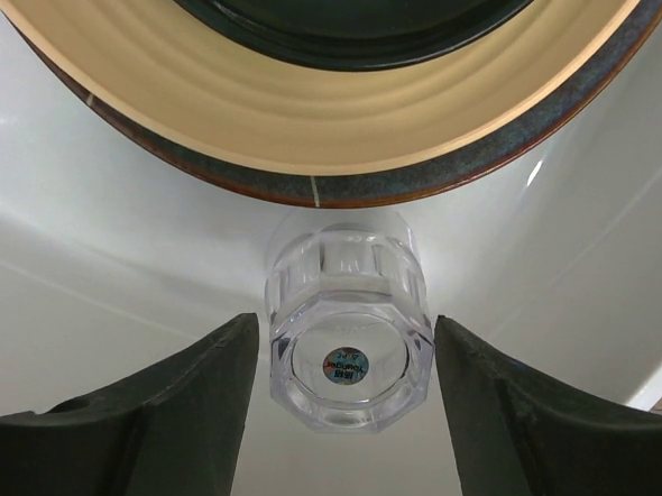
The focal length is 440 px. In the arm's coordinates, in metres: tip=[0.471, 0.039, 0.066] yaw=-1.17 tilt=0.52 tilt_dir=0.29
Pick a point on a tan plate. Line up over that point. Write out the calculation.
Tan plate: at (242, 107)
Where the gripper would land: (346, 326)
Error right in the picture ≈ -0.030 m
Error up in the picture ≈ 0.069 m
Picture right, in the arm's axes = (cos(yaw), sin(yaw)) = (cos(-1.17), sin(-1.17)) = (0.390, -0.921)
Picture up, in the arm's axes = (-sin(yaw), cos(yaw)) = (0.921, 0.390)
Move = error right × picture right + error up × picture up = -0.030 × (0.390, -0.921) + 0.069 × (0.921, 0.390) = (0.052, 0.055) m
Goal = tip + move = (0.471, 0.039) + (0.052, 0.055) = (0.523, 0.094) m
Length of the move = √(0.052² + 0.055²) = 0.076 m
Lined up before moving (within 0.02 m)? 0.076 ≥ 0.02, so no
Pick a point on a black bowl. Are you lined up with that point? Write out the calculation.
Black bowl: at (322, 34)
Where the gripper would land: (346, 326)
Error right in the picture ≈ -0.006 m
Error up in the picture ≈ 0.088 m
Picture right, in the arm's axes = (cos(yaw), sin(yaw)) = (cos(-1.17), sin(-1.17)) = (0.390, -0.921)
Picture up, in the arm's axes = (-sin(yaw), cos(yaw)) = (0.921, 0.390)
Move = error right × picture right + error up × picture up = -0.006 × (0.390, -0.921) + 0.088 × (0.921, 0.390) = (0.079, 0.040) m
Goal = tip + move = (0.471, 0.039) + (0.079, 0.040) = (0.550, 0.079) m
Length of the move = √(0.079² + 0.040²) = 0.089 m
Lined up (within 0.02 m)? 0.089 ≥ 0.02, so no
